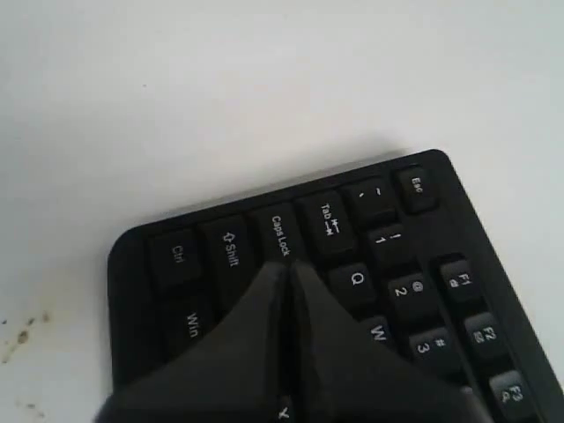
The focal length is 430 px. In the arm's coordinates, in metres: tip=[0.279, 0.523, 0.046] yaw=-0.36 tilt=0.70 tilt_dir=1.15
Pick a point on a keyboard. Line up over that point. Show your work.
Keyboard: at (414, 292)
Going straight down, the gripper lands at: (276, 324)
Gap right in the picture ≈ 0.047 m
Gap up in the picture ≈ 0.010 m
Picture right, in the arm's axes = (cos(yaw), sin(yaw)) = (cos(-0.36), sin(-0.36)) = (0.936, -0.352)
Picture up, in the arm's axes = (-sin(yaw), cos(yaw)) = (0.352, 0.936)
Move = gap right * picture right + gap up * picture up = 0.047 * (0.936, -0.352) + 0.010 * (0.352, 0.936) = (0.048, -0.007) m
Target = tip + move = (0.279, 0.523) + (0.048, -0.007) = (0.327, 0.516) m
Distance to move = sqrt(0.048^2 + (-0.007)^2) = 0.049 m
Lined up before moving (within 0.02 m)? 0.049 >= 0.02, so no
